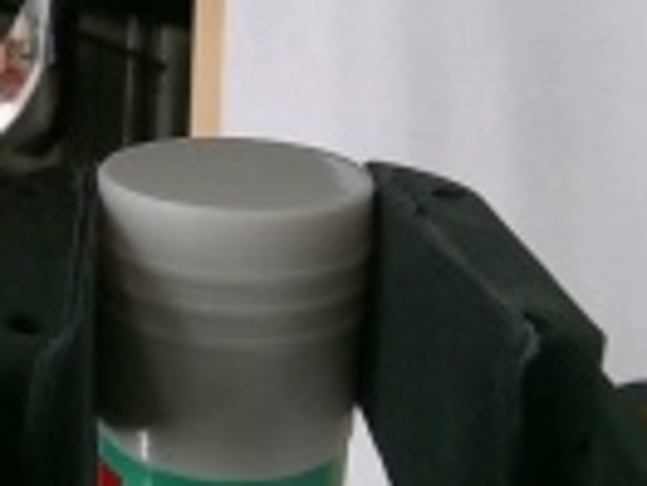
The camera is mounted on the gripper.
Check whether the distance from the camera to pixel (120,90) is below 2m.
no
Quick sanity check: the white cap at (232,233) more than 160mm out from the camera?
no
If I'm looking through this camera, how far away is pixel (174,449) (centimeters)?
Somewhere near 9.9cm.
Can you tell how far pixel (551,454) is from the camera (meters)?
Depth: 0.084m.
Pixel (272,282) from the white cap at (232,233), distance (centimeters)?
I'd say 0.6cm.
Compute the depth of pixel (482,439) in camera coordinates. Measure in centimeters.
8.5cm.
